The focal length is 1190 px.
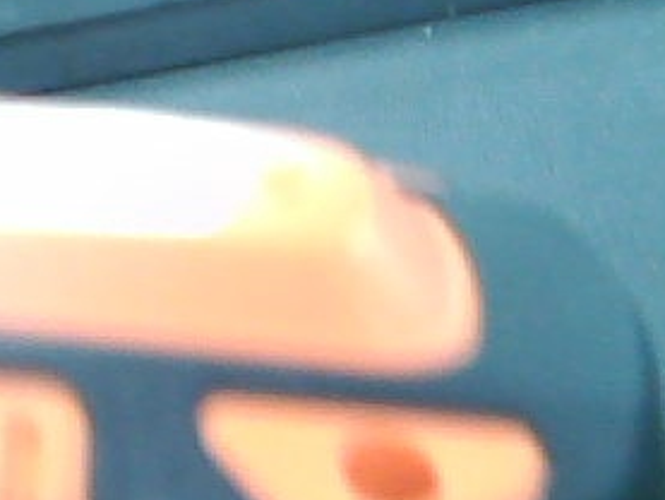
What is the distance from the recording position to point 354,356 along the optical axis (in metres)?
0.07

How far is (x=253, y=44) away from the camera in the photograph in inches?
28.49

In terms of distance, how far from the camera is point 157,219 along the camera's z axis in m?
0.08

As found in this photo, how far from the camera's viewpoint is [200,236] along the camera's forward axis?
0.07 m

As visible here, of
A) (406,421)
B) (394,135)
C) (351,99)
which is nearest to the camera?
(406,421)

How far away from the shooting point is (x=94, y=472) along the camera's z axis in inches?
2.43

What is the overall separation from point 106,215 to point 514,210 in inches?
1.17

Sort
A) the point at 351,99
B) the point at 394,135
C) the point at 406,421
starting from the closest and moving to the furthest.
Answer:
the point at 406,421, the point at 394,135, the point at 351,99

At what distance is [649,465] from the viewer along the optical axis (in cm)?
6.6

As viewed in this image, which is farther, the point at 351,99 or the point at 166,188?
the point at 351,99

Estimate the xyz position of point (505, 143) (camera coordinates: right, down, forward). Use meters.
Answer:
(0.076, -0.047, 0.544)

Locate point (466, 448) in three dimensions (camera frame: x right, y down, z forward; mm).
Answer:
(7, 11, 64)

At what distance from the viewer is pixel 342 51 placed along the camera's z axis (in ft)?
2.29

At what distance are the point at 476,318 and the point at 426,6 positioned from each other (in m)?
0.66

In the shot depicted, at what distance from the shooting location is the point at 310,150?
86 mm

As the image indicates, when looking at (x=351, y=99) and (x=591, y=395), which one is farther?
(x=351, y=99)

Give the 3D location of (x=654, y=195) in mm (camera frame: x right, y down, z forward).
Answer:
(121, -20, 471)

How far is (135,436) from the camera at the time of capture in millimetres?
63

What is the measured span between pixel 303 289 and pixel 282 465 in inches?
0.51

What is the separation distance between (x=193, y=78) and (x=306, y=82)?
0.08 m
